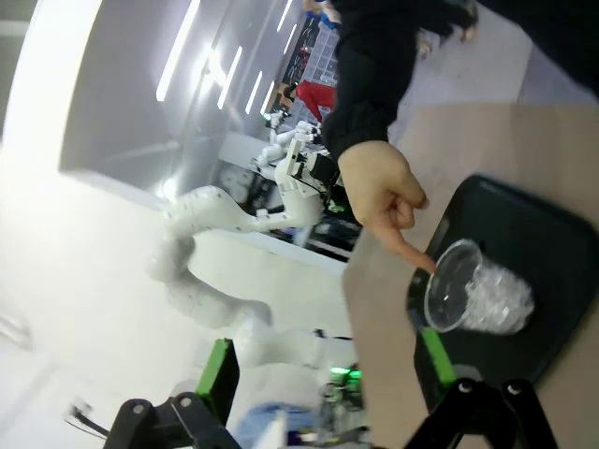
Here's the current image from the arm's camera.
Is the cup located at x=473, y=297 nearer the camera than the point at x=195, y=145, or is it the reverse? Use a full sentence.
Between the cup located at x=473, y=297 and the point at x=195, y=145, the lens is nearest to the cup located at x=473, y=297.
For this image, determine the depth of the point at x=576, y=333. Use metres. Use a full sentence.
Measured from the camera, the point at x=576, y=333 is 0.227 m away.
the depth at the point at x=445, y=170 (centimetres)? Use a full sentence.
The camera is separated from the point at x=445, y=170 by 61.0 cm.
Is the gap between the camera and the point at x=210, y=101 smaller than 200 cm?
Nope
